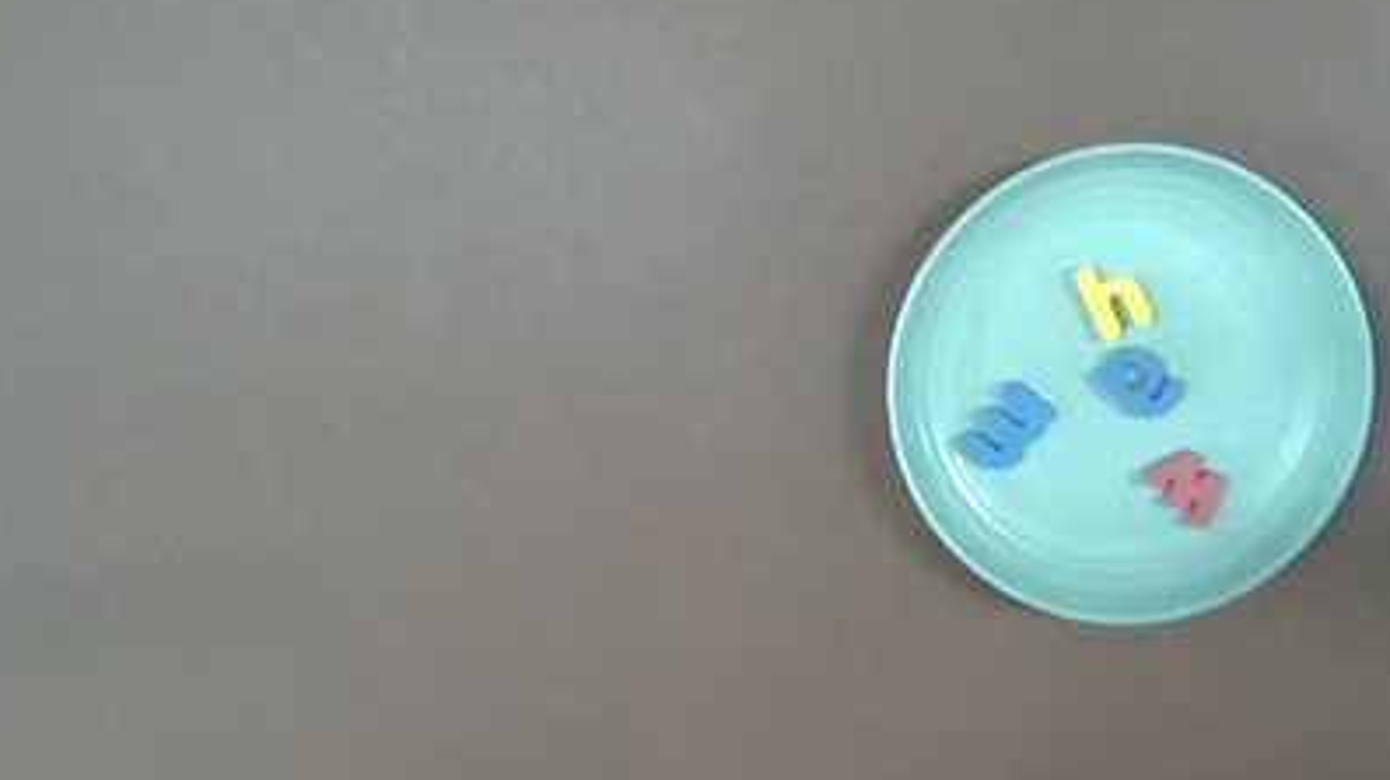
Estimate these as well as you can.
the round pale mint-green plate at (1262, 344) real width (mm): 200
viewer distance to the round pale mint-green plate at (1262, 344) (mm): 574
